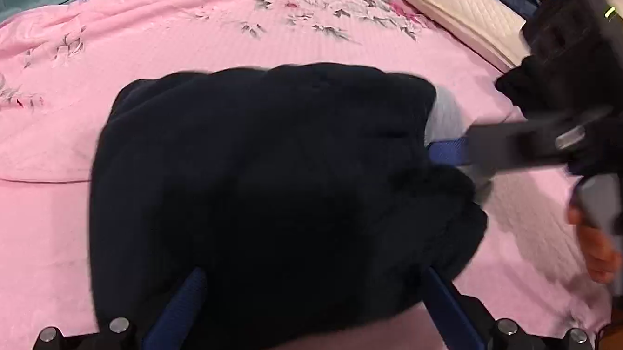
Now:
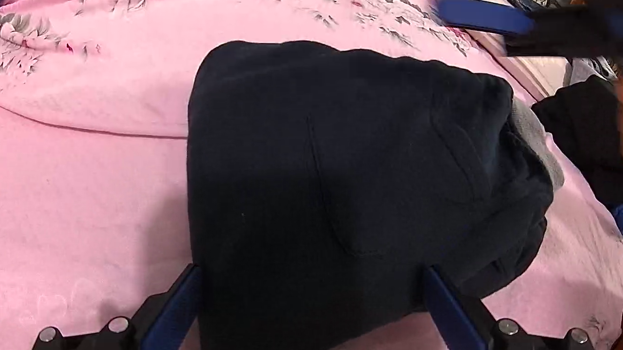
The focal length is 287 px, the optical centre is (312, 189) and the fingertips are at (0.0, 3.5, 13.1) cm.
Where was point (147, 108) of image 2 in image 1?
[77, 155]
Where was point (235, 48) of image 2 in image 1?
[130, 89]
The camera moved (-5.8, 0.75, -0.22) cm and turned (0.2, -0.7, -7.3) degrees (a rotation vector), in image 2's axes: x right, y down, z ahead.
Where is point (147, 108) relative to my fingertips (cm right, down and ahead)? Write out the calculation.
In image 1: (77, 155)
Lens distortion: too large to triangulate
Depth ≈ 16.8 cm
Right of the camera ≈ -11.3 cm
Down from the camera ≈ -5.5 cm
Offset = (right, down, depth) - fingertips = (-11.3, -5.5, 16.8) - (0.0, 3.5, 13.1) = (-11.3, -9.0, 3.7) cm
Would closing now pinch that exact spot? no
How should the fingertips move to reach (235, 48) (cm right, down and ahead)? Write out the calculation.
In image 1: (130, 89)
Lens distortion: too large to triangulate
Depth ≈ 15.4 cm
Right of the camera ≈ -4.6 cm
Down from the camera ≈ -8.5 cm
Offset = (right, down, depth) - fingertips = (-4.6, -8.5, 15.4) - (0.0, 3.5, 13.1) = (-4.6, -12.0, 2.3) cm
Would closing now pinch that exact spot? no
